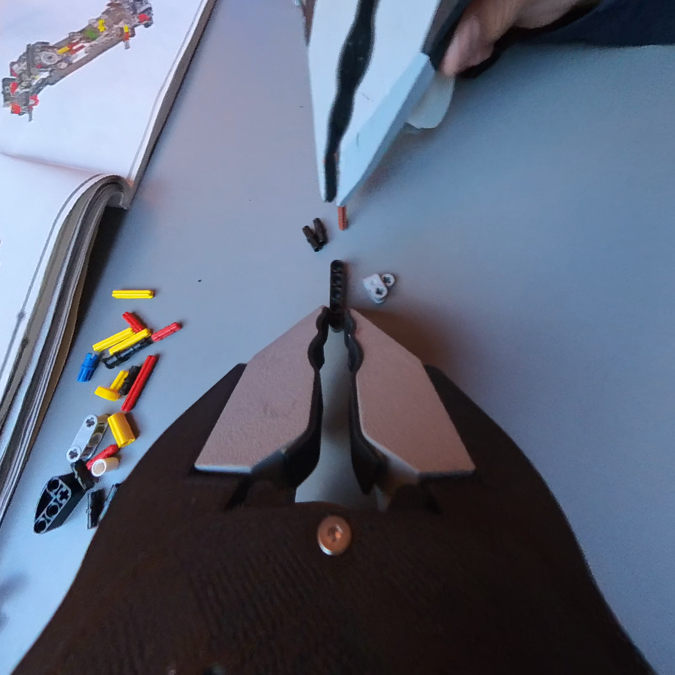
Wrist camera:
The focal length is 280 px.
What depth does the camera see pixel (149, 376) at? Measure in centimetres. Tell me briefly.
The camera sees pixel (149, 376) at a depth of 15.5 centimetres.
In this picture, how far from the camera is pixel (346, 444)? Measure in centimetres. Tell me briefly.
Pixel (346, 444) sits 14.0 centimetres from the camera.
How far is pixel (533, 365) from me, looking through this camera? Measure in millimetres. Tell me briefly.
Relative to the camera, pixel (533, 365) sits at a depth of 141 millimetres.
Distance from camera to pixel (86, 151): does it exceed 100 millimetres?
yes
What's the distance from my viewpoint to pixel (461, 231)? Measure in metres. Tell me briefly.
Relative to the camera, pixel (461, 231) sits at a depth of 0.161 metres.
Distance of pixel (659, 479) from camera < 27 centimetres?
yes
